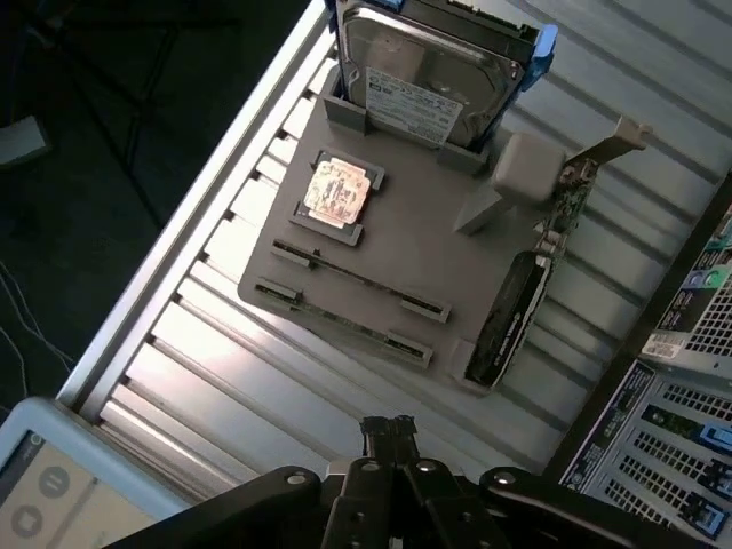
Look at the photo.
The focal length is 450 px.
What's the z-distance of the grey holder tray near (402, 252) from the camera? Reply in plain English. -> Close to 14.1in.
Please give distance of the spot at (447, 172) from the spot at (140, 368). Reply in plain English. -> Best guess: 11.7in.
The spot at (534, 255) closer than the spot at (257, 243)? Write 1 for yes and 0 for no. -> 1
